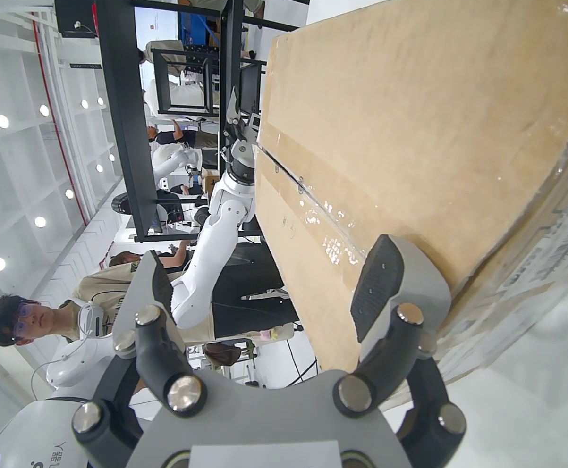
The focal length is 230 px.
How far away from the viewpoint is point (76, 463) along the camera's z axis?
0.314 m

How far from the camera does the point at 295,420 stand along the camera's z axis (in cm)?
5.2

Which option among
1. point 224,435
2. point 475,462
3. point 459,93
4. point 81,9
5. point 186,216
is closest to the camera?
point 224,435

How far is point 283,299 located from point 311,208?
2.892 ft

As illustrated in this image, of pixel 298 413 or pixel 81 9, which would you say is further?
pixel 81 9

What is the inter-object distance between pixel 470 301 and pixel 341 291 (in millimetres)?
87

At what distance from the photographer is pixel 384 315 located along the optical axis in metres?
0.076

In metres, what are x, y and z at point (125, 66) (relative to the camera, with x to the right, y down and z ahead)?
(-0.463, -0.488, 0.611)

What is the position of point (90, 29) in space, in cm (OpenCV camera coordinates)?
(-221.6, -233.4, 225.6)

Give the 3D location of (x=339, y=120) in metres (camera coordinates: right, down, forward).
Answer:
(0.036, -0.073, 0.144)

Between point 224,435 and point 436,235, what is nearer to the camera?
point 224,435

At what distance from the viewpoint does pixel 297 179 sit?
208mm

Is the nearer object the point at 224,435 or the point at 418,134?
the point at 224,435

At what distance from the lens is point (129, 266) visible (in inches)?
36.58

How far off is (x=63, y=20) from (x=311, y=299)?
13.032 ft

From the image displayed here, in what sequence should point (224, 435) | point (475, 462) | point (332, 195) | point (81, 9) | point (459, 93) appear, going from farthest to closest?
point (81, 9) → point (475, 462) → point (332, 195) → point (459, 93) → point (224, 435)

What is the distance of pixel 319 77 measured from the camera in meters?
0.159

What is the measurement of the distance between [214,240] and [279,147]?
0.336m

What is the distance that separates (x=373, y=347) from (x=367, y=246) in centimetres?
7.1

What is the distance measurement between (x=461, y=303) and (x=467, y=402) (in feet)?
0.824

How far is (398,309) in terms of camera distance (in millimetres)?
73

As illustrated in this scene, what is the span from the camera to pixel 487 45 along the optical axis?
0.226 feet

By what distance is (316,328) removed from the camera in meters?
0.200
